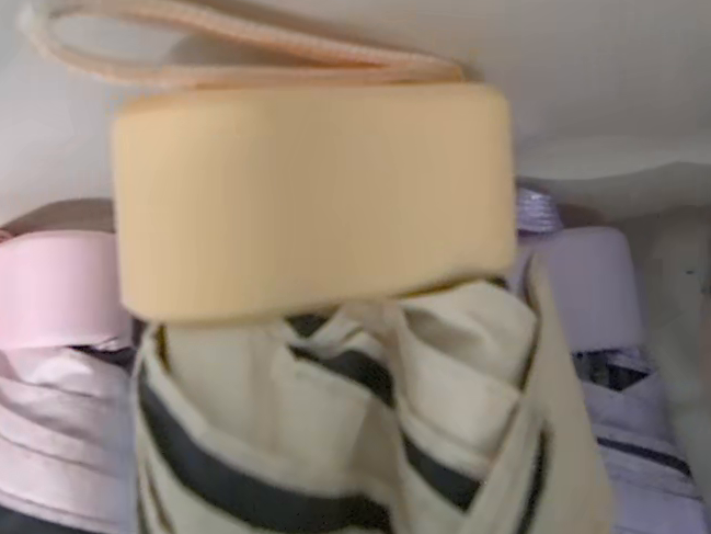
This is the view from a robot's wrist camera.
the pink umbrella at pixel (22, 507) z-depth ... 15.3 cm
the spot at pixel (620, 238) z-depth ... 16.0 cm
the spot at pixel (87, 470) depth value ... 15.7 cm
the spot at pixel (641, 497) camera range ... 14.6 cm
